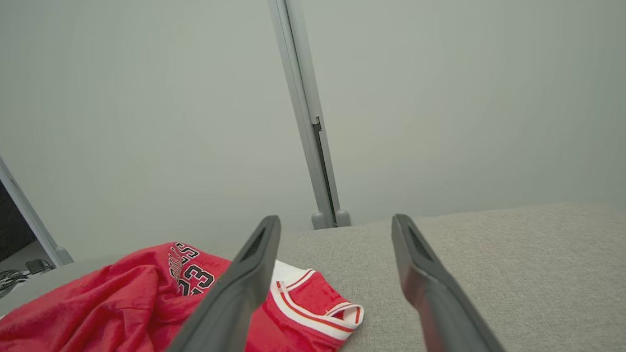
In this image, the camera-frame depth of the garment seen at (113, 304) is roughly 22 cm.
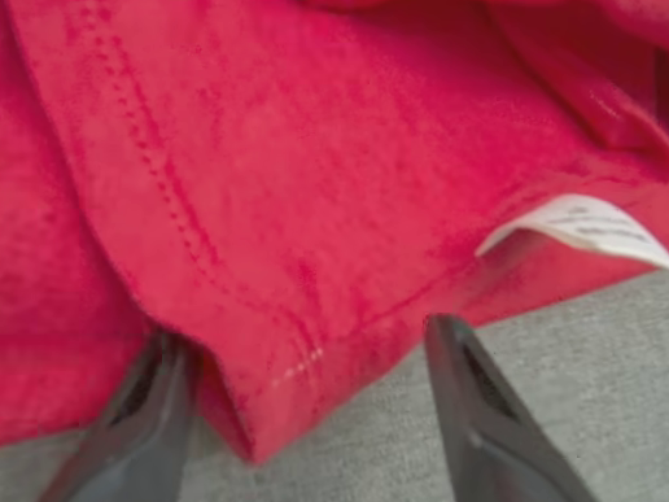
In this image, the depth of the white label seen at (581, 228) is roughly 11 cm.
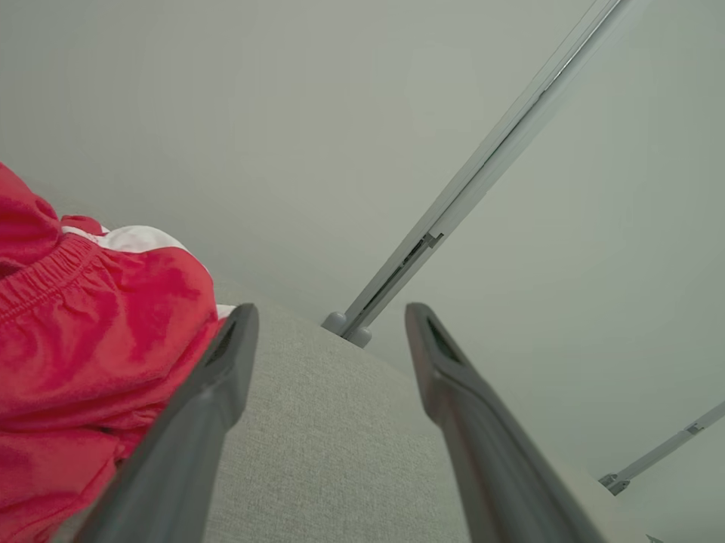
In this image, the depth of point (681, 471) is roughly 111 cm.
